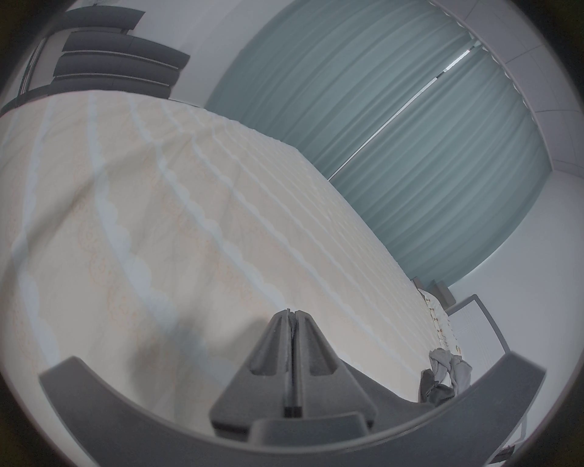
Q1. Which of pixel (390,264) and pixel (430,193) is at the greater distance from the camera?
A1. Pixel (430,193)

